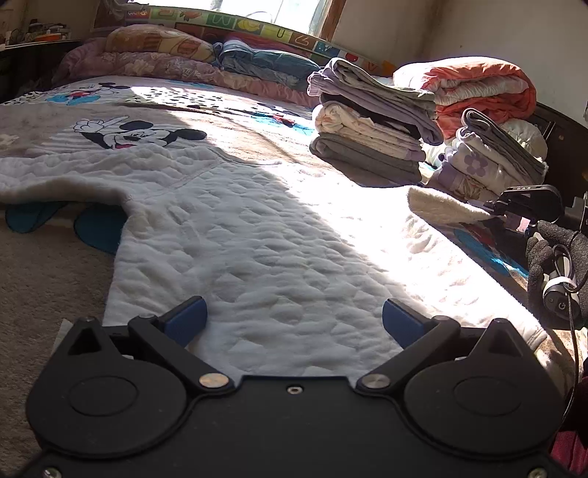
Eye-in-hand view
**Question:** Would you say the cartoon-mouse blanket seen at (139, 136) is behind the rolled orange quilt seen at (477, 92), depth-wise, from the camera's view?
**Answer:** no

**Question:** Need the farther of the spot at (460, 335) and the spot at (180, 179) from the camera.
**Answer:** spot at (180, 179)

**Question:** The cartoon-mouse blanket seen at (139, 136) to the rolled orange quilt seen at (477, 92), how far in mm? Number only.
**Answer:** 1066

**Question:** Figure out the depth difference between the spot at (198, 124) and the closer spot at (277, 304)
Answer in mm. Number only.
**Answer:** 287

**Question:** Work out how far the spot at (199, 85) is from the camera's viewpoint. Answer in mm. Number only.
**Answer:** 938

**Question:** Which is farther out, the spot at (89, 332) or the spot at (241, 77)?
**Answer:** spot at (241, 77)

